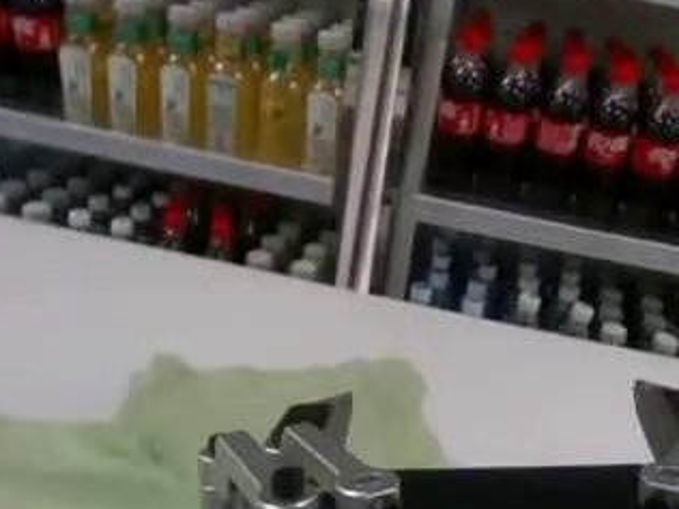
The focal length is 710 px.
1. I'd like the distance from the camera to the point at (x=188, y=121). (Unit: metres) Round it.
Roughly 1.08 metres.
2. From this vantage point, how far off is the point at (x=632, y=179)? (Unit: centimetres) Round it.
Around 94 centimetres.
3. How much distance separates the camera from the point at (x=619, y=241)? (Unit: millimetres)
Roughly 940 millimetres from the viewpoint.
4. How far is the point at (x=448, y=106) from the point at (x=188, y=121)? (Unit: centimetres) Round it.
~38 centimetres
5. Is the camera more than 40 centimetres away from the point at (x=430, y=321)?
Yep.
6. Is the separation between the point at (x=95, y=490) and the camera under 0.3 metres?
Nope.
